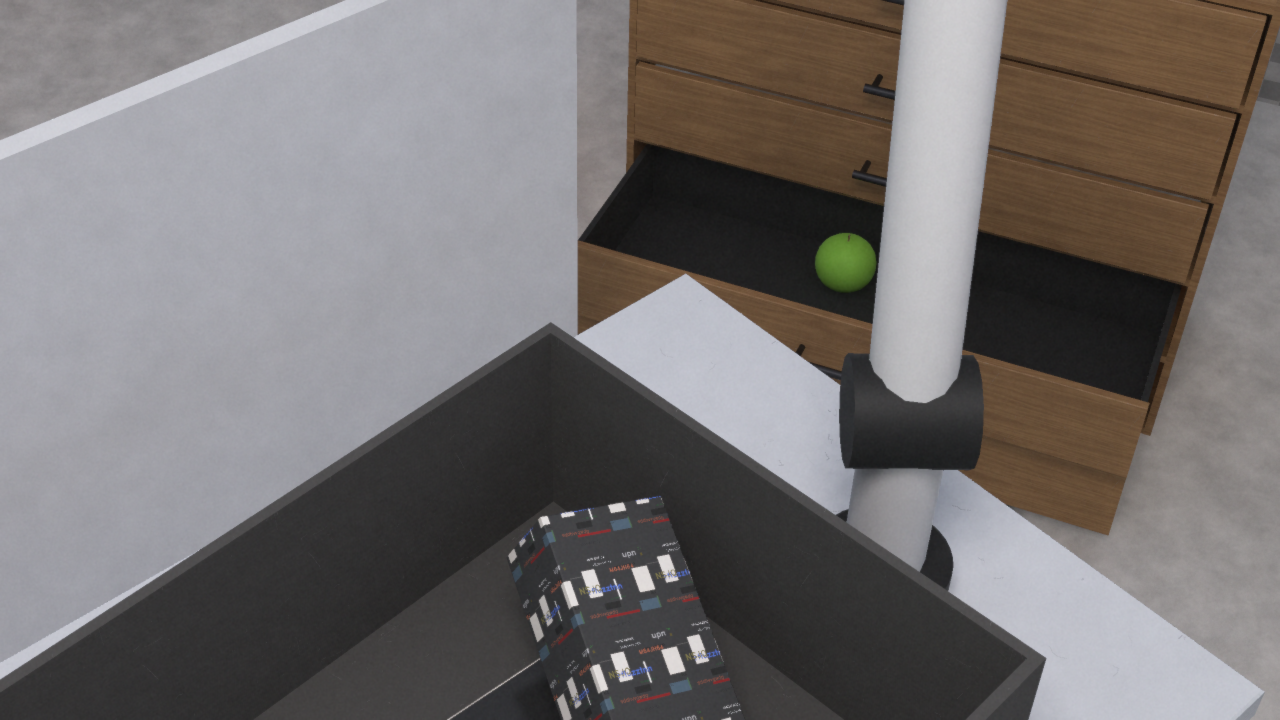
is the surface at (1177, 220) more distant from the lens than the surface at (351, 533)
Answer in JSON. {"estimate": true}
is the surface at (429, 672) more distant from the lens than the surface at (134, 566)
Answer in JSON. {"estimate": false}
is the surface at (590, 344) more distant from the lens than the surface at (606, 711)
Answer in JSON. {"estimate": true}
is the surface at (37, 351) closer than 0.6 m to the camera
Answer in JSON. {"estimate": false}
